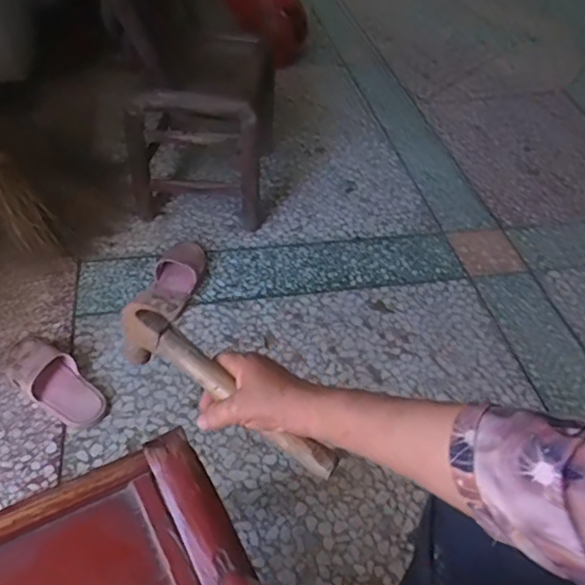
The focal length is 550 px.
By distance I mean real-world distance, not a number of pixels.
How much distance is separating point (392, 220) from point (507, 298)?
0.327 metres

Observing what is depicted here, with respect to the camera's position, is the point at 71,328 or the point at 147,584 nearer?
the point at 147,584

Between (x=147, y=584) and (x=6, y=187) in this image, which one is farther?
(x=6, y=187)

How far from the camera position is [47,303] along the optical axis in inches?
41.74

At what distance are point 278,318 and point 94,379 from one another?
357mm

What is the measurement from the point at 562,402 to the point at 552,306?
251mm

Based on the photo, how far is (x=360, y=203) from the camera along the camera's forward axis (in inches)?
53.42

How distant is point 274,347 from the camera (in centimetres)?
102.6

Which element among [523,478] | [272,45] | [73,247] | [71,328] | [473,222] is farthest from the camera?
[272,45]

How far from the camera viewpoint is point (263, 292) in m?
1.130

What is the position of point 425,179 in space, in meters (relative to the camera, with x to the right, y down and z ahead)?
(0.351, -0.298, 1.439)

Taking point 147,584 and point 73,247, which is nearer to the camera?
point 147,584

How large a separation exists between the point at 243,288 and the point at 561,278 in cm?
71.4

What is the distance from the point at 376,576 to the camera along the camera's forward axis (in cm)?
77.0

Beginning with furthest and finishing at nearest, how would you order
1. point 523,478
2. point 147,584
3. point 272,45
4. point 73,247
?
point 272,45
point 73,247
point 147,584
point 523,478

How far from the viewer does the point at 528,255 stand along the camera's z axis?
1.282 m

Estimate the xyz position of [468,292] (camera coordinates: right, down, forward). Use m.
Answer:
(0.380, -0.001, 1.178)

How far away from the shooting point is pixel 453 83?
1.724m

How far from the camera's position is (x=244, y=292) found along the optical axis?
44.35 inches

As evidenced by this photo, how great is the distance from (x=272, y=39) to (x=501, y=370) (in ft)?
4.096

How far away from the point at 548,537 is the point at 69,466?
0.722 meters

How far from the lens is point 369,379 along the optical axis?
1003mm

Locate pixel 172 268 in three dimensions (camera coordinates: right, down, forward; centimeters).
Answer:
(-23.9, -4.8, 108.6)
